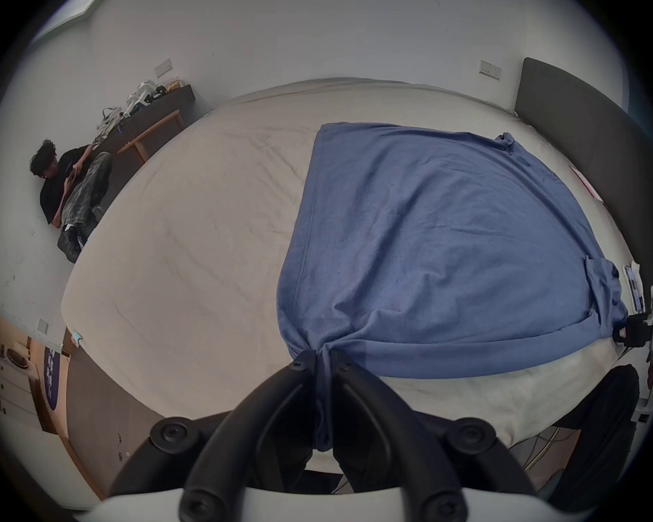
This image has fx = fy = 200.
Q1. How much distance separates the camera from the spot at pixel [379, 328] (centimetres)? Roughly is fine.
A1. ~15 centimetres

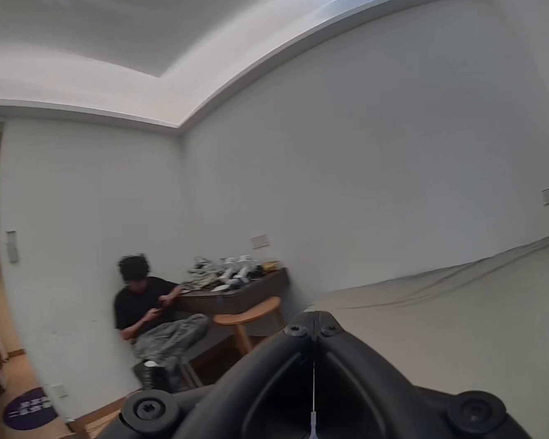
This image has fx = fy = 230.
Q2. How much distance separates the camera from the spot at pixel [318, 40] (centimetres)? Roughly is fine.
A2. ~144 centimetres

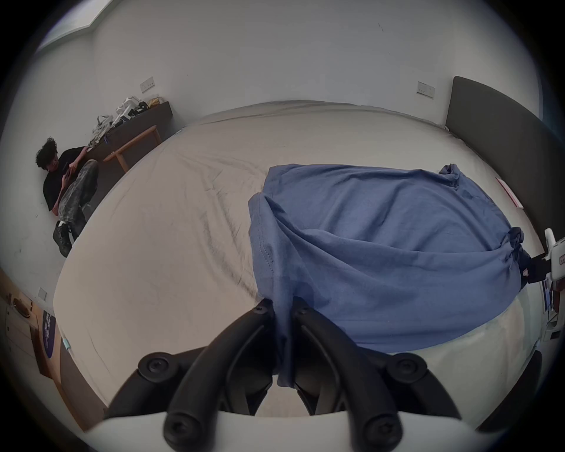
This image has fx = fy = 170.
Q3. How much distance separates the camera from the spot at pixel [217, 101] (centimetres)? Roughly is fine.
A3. ~95 centimetres

